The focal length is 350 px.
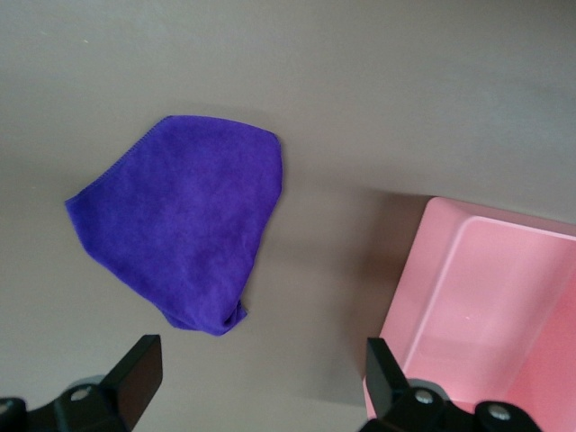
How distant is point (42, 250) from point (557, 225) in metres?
0.616

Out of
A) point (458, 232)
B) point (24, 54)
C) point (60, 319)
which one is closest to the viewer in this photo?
point (458, 232)

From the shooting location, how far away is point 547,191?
41.7 cm

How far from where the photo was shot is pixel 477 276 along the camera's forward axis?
452 mm

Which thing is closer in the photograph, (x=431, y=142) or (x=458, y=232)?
(x=458, y=232)

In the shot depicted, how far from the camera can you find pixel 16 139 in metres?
0.383

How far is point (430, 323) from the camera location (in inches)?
18.71

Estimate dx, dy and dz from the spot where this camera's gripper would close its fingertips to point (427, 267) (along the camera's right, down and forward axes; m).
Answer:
(0.160, -0.005, 0.214)

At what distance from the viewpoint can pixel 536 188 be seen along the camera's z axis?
0.415 metres

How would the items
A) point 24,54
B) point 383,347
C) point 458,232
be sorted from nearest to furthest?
point 383,347
point 458,232
point 24,54

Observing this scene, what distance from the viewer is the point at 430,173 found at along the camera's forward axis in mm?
406

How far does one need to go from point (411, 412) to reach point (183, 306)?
397 millimetres

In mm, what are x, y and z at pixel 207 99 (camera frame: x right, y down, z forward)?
(-89, -127, 374)

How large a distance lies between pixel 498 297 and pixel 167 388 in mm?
483

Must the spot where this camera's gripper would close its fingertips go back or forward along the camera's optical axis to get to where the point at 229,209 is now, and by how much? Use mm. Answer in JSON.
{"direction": "forward", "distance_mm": 246}

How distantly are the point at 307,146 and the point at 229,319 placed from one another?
0.242 meters

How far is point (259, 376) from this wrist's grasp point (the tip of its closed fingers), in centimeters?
38.3

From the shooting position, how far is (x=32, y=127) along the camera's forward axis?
379mm

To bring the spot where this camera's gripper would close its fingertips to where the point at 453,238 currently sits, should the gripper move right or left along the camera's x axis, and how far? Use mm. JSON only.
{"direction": "right", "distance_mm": 169}

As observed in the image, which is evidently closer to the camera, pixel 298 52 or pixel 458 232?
pixel 458 232

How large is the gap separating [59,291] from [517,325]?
618 millimetres

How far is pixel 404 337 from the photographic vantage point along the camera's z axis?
397 mm

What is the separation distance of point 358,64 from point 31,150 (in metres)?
0.373

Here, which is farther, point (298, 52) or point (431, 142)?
point (431, 142)

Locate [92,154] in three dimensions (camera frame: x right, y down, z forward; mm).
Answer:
(-224, -71, 390)

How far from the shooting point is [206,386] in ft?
1.667

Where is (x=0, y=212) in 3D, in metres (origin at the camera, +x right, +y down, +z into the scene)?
(-0.345, -0.005, 0.411)
